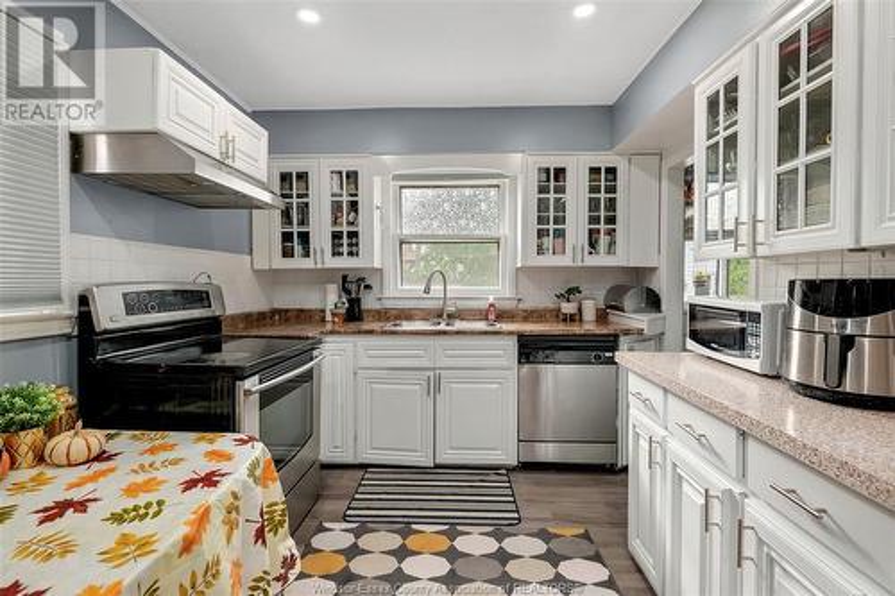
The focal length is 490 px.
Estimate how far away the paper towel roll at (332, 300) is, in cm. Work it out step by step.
Endpoints: (331, 283), (331, 322)
Actual size: about 29.1 cm
Apparent size = 322 - 283 = 39 px
Depth = focal length * actual size / apparent size = 490 * 29.1 / 39 = 365.6 cm
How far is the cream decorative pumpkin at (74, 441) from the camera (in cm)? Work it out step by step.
Endpoints: (47, 464), (100, 431)
Actual size: about 15.7 cm
Apparent size = sqrt((100 - 47)^2 + (464 - 431)^2) = 62 px
Depth = focal length * actual size / apparent size = 490 * 15.7 / 62 = 124.1 cm
